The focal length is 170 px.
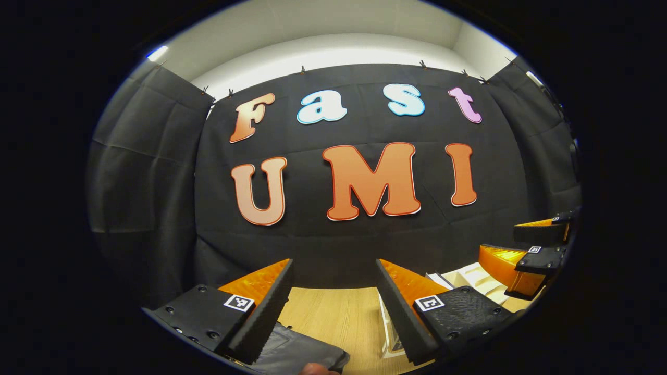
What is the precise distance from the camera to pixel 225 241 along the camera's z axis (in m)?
0.728

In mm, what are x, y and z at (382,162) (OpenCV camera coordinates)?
(193, -128, 619)

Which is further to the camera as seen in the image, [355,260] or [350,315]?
[355,260]

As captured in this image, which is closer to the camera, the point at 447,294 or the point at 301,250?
the point at 447,294

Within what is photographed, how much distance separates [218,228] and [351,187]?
752 millimetres

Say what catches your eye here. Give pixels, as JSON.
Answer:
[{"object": "dark grey fabric schoolbag", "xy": [299, 354]}, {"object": "pale wooden table", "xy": [333, 317]}]

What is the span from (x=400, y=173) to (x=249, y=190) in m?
0.666

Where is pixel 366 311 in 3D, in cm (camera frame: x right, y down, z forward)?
(12.1, 49.9, 44.6)

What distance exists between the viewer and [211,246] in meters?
0.743

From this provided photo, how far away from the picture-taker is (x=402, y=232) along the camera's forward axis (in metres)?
0.603

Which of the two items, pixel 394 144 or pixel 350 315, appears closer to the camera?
pixel 350 315

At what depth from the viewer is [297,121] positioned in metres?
0.703

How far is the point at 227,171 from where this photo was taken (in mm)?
756

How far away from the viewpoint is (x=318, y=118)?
2.247 ft

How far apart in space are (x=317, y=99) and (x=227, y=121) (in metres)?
0.586

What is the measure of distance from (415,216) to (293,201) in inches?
19.47

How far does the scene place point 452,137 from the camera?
0.560 meters

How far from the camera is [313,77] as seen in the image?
722 mm
